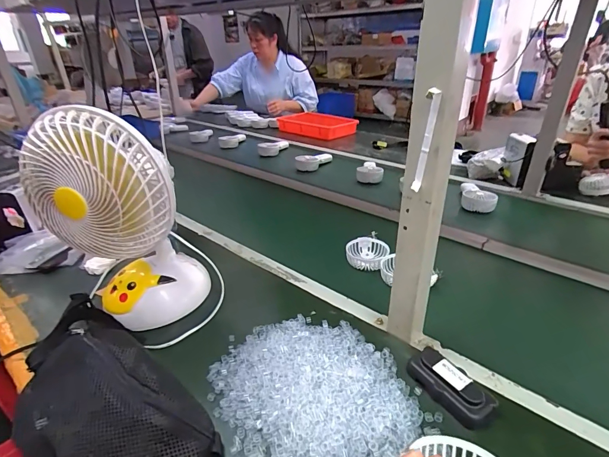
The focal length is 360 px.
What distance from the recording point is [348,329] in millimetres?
545

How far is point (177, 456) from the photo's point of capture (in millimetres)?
365

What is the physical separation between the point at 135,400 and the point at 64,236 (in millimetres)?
253

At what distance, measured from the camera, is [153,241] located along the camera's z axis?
505 millimetres

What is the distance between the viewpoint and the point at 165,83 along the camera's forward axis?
2.181m

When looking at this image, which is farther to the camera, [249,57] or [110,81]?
[110,81]

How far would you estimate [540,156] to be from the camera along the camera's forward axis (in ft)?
3.332

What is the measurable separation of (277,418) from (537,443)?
0.942 ft

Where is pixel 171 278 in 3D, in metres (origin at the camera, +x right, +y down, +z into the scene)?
(-0.220, 0.083, 0.592)

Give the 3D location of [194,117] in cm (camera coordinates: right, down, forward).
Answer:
(-68.4, -69.5, 224.4)

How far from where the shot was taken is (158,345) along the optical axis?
0.537 meters

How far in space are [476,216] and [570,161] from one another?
0.344 m

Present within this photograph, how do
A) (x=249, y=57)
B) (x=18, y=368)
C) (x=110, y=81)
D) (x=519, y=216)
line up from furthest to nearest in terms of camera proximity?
(x=110, y=81) → (x=249, y=57) → (x=519, y=216) → (x=18, y=368)

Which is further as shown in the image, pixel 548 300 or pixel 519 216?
pixel 519 216

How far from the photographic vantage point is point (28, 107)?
1940mm

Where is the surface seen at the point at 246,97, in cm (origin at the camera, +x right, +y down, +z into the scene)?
(-36.9, -83.0, 226.9)

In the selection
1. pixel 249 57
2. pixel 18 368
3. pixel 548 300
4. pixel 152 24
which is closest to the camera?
pixel 18 368

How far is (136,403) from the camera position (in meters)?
0.384

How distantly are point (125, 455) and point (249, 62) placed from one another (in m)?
2.067

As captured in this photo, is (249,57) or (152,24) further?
(249,57)

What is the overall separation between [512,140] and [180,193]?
1104mm

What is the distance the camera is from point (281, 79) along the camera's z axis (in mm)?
2049

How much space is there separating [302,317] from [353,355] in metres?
0.111
